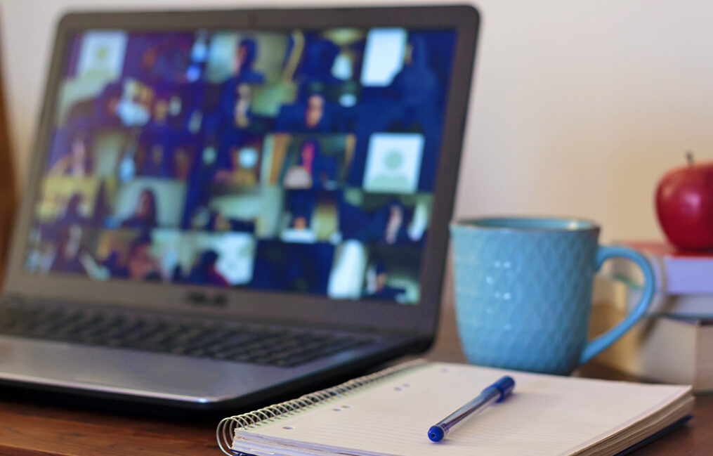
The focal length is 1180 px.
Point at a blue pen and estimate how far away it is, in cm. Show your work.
Position in the image: (473, 407)
Opposite edges: (428, 438), (514, 380)
Size in the image = √((514 − 428)² + (438 − 380)²) = 104 px
Physical size ≈ 5.8 cm
Depth = focal length × physical size / size in the image = 1180 × 5.8 / 104 = 65.8 cm
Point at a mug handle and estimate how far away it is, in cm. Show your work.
Position in the image: (636, 310)
Opposite edges: (584, 362), (636, 253)
Size in the image = √((636 − 584)² + (362 − 253)²) = 121 px
Physical size ≈ 8.1 cm
Depth = focal length × physical size / size in the image = 1180 × 8.1 / 121 = 79.0 cm
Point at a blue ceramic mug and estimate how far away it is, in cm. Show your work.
Position in the image: (533, 291)
Opposite edges: (455, 279), (646, 309)
Size in the image = √((646 − 455)² + (309 − 279)²) = 193 px
Physical size ≈ 12.8 cm
Depth = focal length × physical size / size in the image = 1180 × 12.8 / 193 = 78.3 cm
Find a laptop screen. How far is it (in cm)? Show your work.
Position in the image: (246, 160)
Opposite edges: (43, 174), (438, 145)
Size in the image = √((438 − 43)² + (174 − 145)²) = 396 px
Physical size ≈ 31.4 cm
Depth = focal length × physical size / size in the image = 1180 × 31.4 / 396 = 93.6 cm
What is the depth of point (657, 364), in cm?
79.8
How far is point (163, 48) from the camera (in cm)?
98.5
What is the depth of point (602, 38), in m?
0.975
